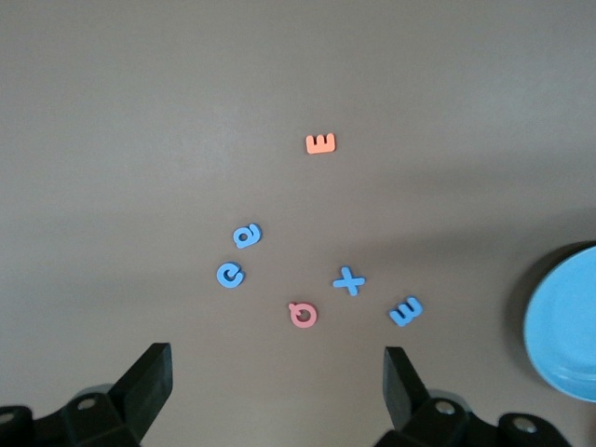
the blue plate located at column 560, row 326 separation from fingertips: 424 millimetres
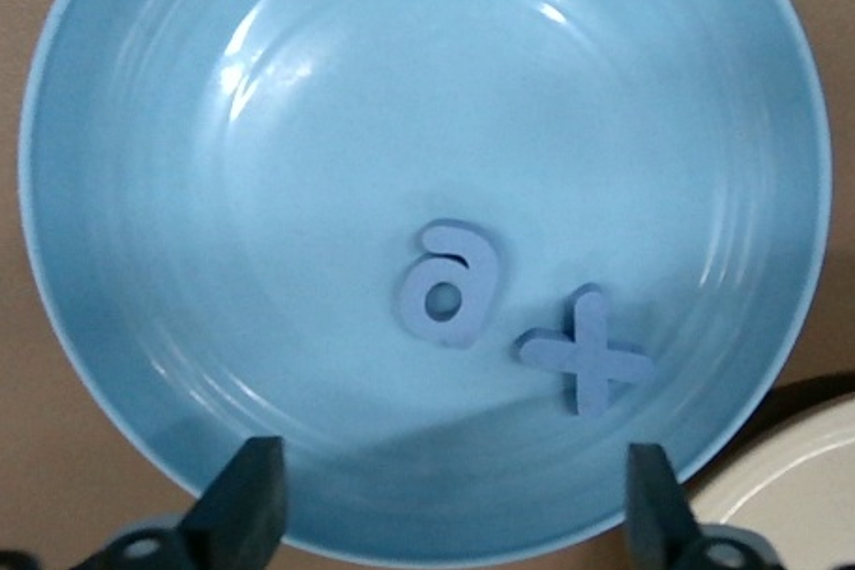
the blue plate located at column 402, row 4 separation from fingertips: 119 millimetres
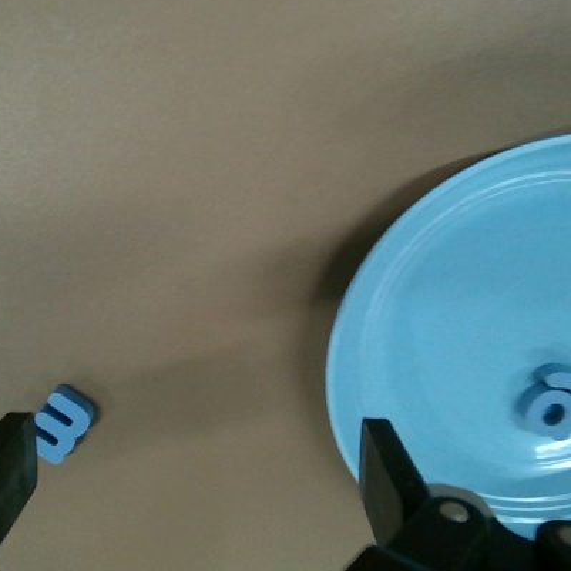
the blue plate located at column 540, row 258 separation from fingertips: 164 millimetres
